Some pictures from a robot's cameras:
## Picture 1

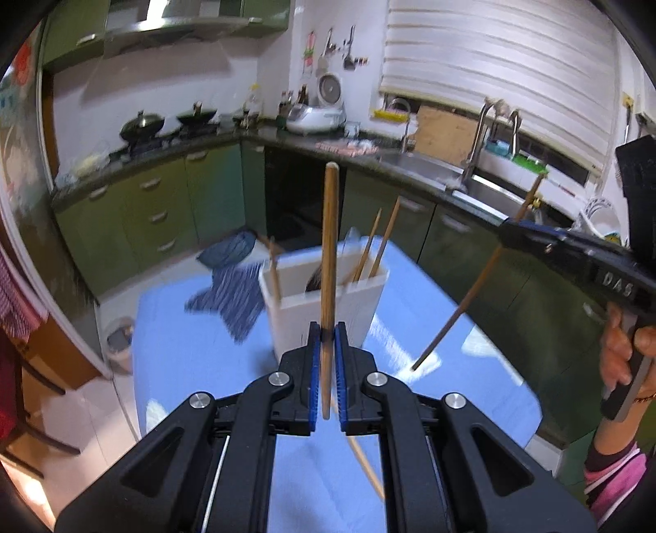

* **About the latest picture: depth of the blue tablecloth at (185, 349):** 35 cm.
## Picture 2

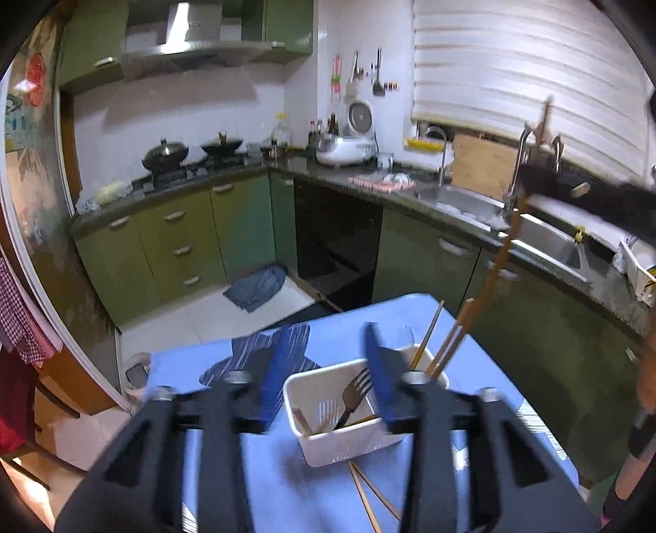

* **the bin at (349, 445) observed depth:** 20 cm.
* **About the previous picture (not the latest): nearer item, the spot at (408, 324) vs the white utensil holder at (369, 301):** The white utensil holder at (369, 301).
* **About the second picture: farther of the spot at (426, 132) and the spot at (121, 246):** The spot at (426, 132).
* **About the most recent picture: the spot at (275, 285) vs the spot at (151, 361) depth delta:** 137 cm.
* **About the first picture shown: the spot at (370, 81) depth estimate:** 122 cm.
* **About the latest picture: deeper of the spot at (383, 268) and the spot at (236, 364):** The spot at (383, 268).
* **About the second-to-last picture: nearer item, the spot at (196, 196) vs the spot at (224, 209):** The spot at (196, 196).
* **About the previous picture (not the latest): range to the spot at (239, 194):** 168 cm.
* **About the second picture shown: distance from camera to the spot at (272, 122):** 185 cm.
